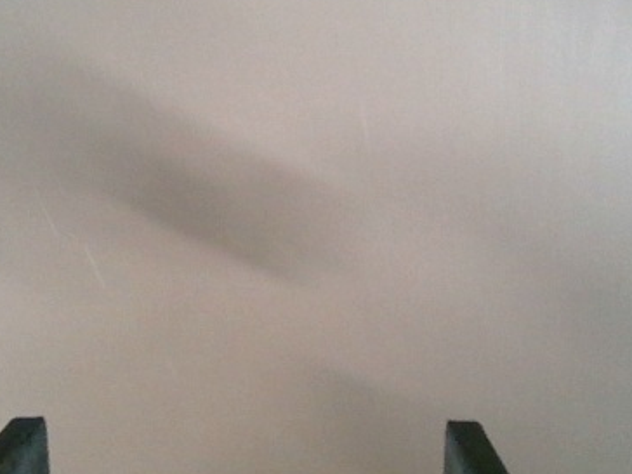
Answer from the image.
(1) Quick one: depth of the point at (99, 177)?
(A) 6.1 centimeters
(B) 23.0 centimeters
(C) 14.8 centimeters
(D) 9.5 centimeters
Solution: (B) 23.0 centimeters
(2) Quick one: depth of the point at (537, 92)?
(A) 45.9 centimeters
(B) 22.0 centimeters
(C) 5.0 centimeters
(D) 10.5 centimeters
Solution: (B) 22.0 centimeters
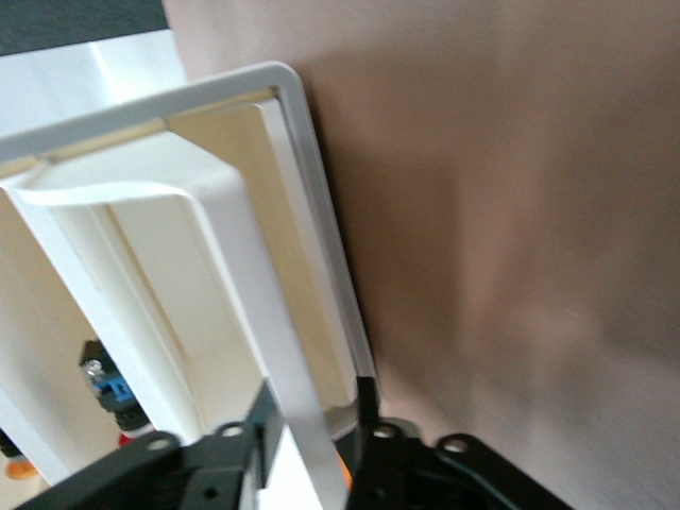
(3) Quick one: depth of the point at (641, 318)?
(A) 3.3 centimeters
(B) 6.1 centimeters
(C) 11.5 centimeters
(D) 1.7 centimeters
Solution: (C) 11.5 centimeters
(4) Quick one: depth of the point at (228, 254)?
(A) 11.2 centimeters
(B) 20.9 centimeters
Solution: (A) 11.2 centimeters
